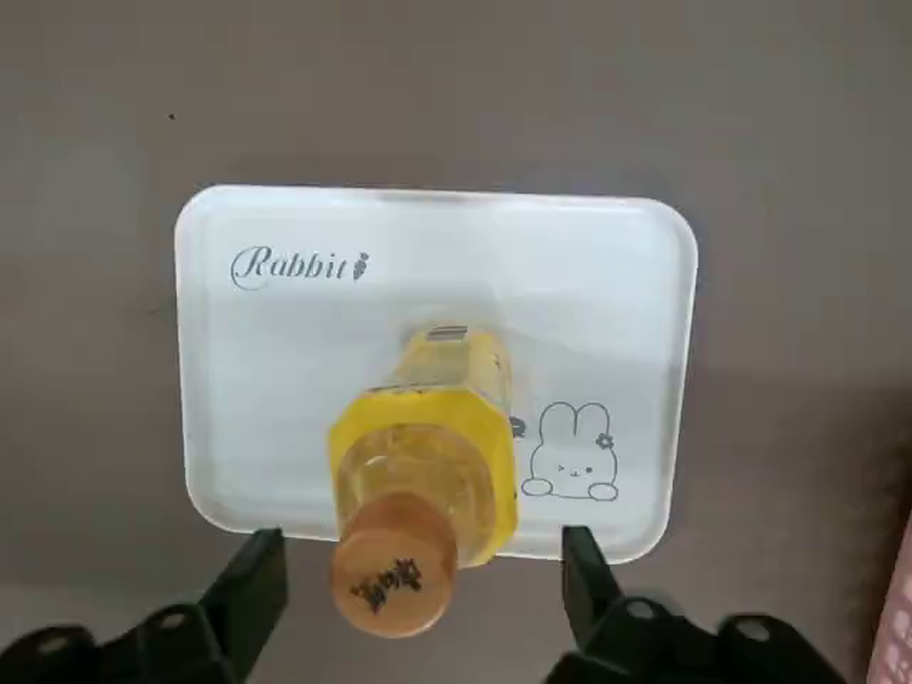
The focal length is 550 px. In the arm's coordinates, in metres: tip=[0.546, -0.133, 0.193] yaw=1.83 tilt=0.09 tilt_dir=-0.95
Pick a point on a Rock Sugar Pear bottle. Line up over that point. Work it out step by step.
Rock Sugar Pear bottle: pixel (458, 412)
Where the gripper would land: (427, 537)
Error right in the image ≈ 0.008 m
Error up in the image ≈ 0.032 m
Image right, in the arm's axes = (cos(yaw), sin(yaw)) = (cos(1.83), sin(1.83)) = (-0.256, 0.967)
Image up, in the arm's axes = (-sin(yaw), cos(yaw)) = (-0.967, -0.256)
Move = error right × image right + error up × image up = 0.008 × (-0.256, 0.967) + 0.032 × (-0.967, -0.256) = (-0.033, 0.000) m
New position = tip + move = (0.546, -0.133) + (-0.033, 0.000) = (0.513, -0.133) m
Distance to move = √((-0.033)² + 0.000²) = 0.033 m
Lined up to begin with (within 0.02 m)? 0.033 ≥ 0.02, so no
